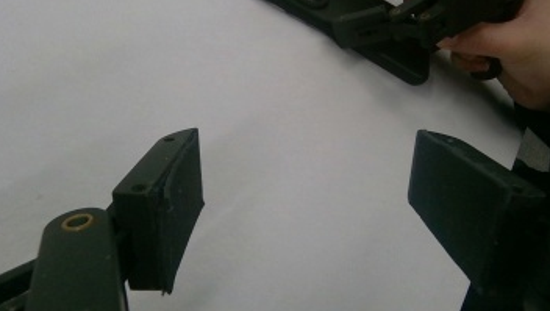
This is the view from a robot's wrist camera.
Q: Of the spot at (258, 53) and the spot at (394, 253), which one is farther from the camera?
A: the spot at (258, 53)
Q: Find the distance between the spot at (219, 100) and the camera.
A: about 7.7 inches
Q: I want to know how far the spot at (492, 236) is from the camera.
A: about 2.9 inches
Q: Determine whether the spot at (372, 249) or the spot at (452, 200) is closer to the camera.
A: the spot at (452, 200)
